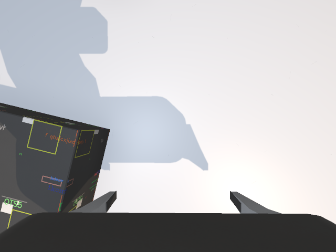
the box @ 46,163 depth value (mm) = 136
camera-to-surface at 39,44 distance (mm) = 207
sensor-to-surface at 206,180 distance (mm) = 199
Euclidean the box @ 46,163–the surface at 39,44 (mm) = 159
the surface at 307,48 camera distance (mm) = 197
